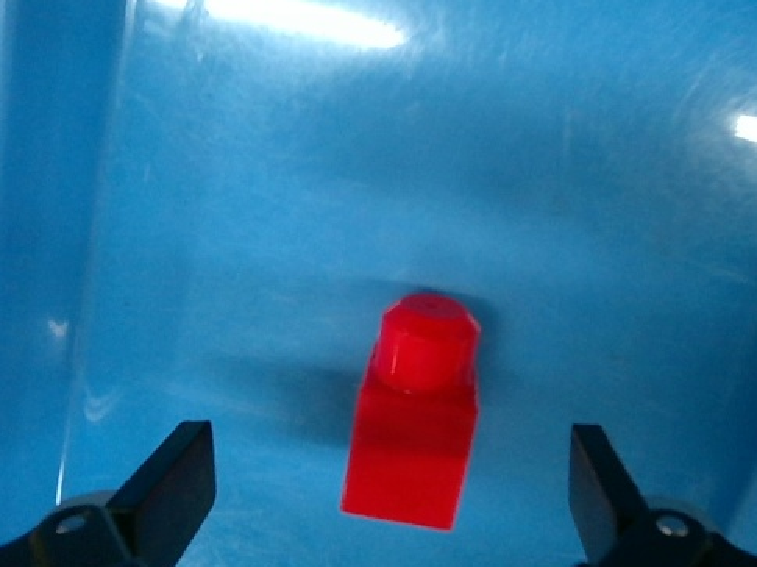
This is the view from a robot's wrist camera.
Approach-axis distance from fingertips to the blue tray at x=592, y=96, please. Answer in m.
Looks like 0.007 metres.

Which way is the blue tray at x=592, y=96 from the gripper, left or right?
From what I can see, right.

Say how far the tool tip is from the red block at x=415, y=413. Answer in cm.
Something like 1.9 centimetres.

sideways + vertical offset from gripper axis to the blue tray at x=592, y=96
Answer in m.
The gripper should go 0.054 metres to the right and 0.098 metres up.

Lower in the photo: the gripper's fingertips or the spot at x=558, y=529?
In the photo, the spot at x=558, y=529 appears lower than the gripper's fingertips.

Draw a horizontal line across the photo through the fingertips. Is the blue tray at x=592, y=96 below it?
No.

